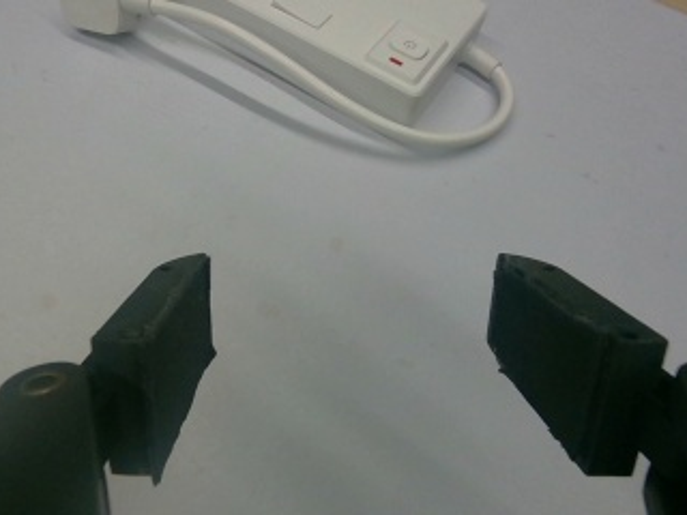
Using depth, how far is point (149, 134) from point (134, 247) in mm? Roughly is fine. Use a full sentence.
The distance from point (149, 134) to point (134, 247) is 62 millimeters.
Which is more close to camera, point (413, 110) or point (134, 247)? Use a full sentence.
Of point (134, 247) and point (413, 110), the one nearer the lens is point (134, 247).
Is point (640, 395) nearer the camera than point (149, 134) is? (yes/no)
yes
Could you estimate how far point (136, 202) is from the camera in mm? Roughly is fine. Use a full sentence.
The picture puts point (136, 202) at a depth of 202 millimeters.
Camera-to-point (26, 134) range in mm? Roughly is fine. Use a full sentence.
The camera is separated from point (26, 134) by 210 millimeters.
i need the depth for point (411, 196)
Measure in mm. Roughly is fine. Use a full sentence.
The depth of point (411, 196) is 222 millimeters.
how far is point (136, 202) from point (411, 196) in real life
Measure in mm. Roughly is fine. Use a full sentence.
Going straight from point (411, 196) to point (136, 202) covers 126 millimeters.
